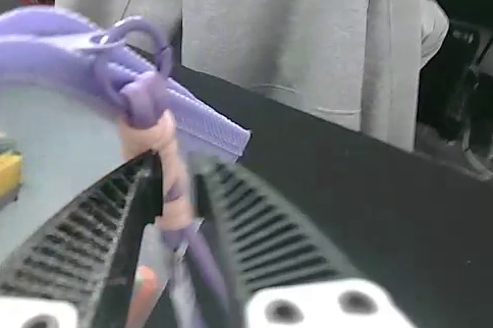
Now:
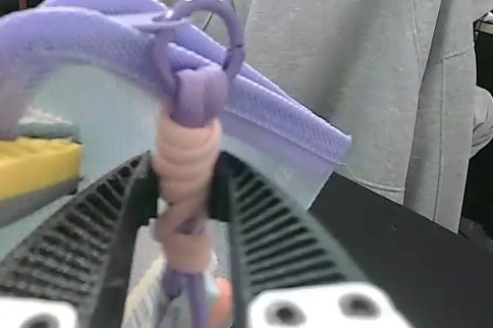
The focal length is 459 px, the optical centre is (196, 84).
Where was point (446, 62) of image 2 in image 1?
out of view
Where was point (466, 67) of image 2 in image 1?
out of view
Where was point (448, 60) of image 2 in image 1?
out of view
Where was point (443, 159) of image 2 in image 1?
[394, 77]
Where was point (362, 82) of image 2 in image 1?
[309, 8]
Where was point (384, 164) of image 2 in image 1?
[337, 89]
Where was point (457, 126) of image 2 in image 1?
[406, 43]
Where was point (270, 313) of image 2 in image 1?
on the gripper
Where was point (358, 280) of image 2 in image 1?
on the gripper
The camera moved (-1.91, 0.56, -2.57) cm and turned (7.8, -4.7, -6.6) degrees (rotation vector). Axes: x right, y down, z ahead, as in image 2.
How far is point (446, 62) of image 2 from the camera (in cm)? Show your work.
Same point in image 1: out of view, so can't triangulate
Estimated depth: about 55.5 cm
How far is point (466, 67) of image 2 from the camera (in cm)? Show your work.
Same point in image 1: out of view, so can't triangulate
Estimated depth: about 56.1 cm
